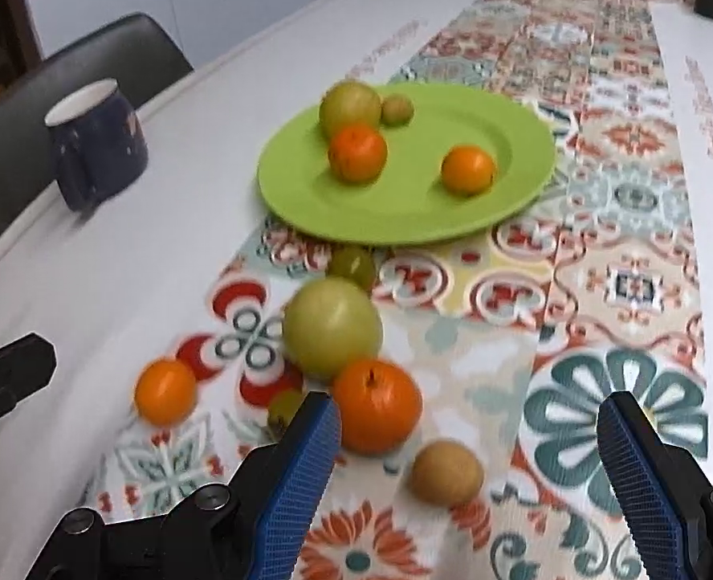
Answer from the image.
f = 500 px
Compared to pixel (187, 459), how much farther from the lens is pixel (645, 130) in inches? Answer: approx. 5.4 in
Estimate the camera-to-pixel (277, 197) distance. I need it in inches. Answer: approx. 12.8 in
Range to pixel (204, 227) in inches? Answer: approx. 13.7 in
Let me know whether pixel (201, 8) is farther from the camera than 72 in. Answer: no
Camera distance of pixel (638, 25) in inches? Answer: approx. 22.3 in
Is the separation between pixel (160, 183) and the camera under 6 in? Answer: no
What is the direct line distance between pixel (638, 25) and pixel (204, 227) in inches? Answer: approx. 25.9 in
